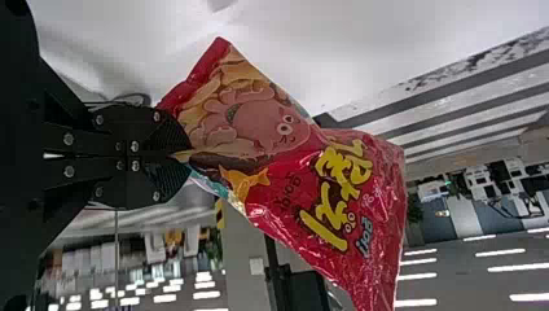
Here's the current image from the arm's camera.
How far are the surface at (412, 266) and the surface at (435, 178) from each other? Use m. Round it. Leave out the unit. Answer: 3.0
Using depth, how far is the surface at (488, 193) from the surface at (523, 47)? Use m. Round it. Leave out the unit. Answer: 7.5
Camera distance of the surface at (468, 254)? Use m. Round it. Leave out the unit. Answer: 8.9
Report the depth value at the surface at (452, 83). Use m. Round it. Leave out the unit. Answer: 2.4
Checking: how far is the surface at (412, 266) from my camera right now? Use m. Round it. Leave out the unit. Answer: 8.8
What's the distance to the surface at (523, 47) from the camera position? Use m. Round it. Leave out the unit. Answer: 2.0
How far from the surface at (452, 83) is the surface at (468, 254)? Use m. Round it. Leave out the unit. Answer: 8.8
